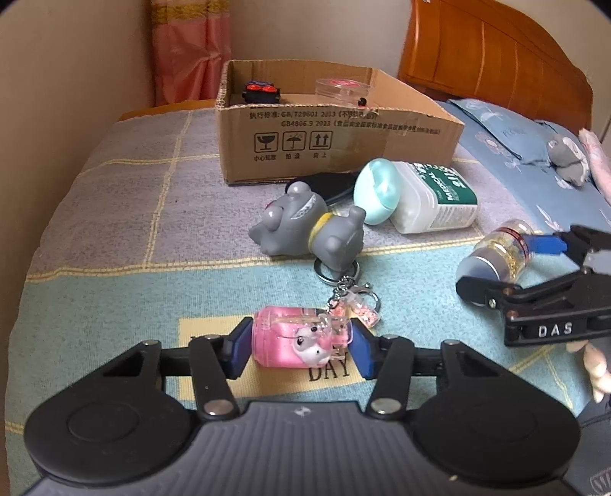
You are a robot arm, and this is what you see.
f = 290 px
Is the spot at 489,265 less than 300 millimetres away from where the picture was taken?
Yes.
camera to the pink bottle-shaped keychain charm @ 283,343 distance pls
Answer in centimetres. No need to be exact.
About 12 centimetres.
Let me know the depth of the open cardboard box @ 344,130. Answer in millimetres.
About 233 millimetres.
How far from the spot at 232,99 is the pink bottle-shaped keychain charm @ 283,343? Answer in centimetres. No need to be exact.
About 38 centimetres.
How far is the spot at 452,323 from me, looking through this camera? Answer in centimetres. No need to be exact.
About 18 centimetres.
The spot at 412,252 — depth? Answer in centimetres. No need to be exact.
About 22 centimetres.
